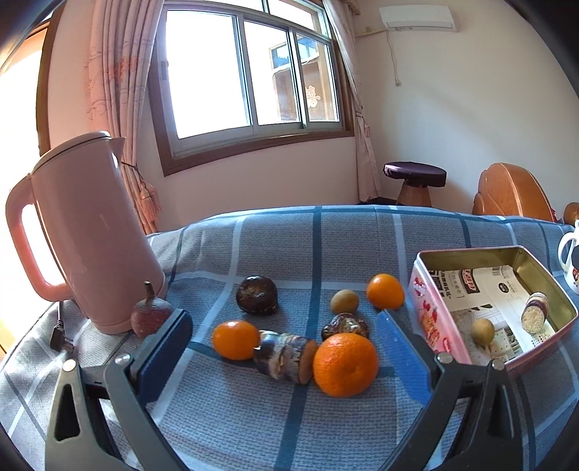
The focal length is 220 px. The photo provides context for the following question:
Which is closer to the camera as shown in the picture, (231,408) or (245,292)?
(231,408)

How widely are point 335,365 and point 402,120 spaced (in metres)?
2.53

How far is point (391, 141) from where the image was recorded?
2.01 meters

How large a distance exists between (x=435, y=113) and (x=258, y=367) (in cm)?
254.0

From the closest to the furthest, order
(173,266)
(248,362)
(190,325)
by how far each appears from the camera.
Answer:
(190,325), (248,362), (173,266)

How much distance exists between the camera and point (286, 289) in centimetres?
25.1

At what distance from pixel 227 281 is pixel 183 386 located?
0.14 meters

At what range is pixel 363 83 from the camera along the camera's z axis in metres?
1.83

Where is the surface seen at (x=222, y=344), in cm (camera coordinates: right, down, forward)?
(-5.0, 8.0, 16.5)

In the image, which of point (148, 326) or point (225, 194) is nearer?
point (148, 326)

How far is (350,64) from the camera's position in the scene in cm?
151.3

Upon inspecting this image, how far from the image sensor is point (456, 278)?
0.21 metres

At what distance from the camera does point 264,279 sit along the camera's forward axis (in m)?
0.23

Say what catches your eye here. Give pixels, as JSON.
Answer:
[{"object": "overexposed window", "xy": [253, 73]}]

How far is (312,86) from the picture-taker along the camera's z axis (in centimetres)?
154.9

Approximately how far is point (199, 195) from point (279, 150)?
619 millimetres

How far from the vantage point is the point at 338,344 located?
0.14 m

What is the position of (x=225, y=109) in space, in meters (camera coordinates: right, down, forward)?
(-0.337, -0.807, 1.077)
